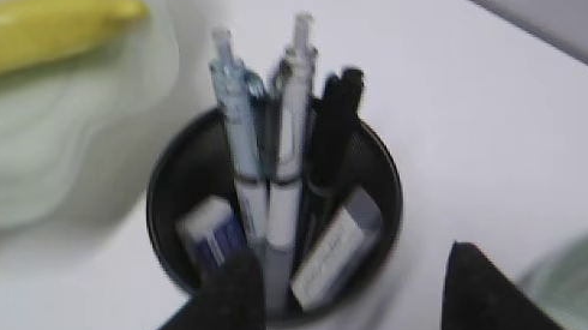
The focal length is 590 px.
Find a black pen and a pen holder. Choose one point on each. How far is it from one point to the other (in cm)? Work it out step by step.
Black pen: pixel (333, 131), depth ≈ 20.0 cm
Pen holder: pixel (195, 168), depth ≈ 20.0 cm
Difference in the image plane ≈ 4.9 cm
Depth difference = 20.0 - 20.0 = 0.0 cm
Total distance = sqrt(difference in the image plane^2 + depth difference^2) = sqrt(4.9^2 + 0.0^2) = 4.9 cm
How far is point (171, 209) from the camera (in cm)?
19.6
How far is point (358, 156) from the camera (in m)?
0.208
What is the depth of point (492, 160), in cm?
31.2
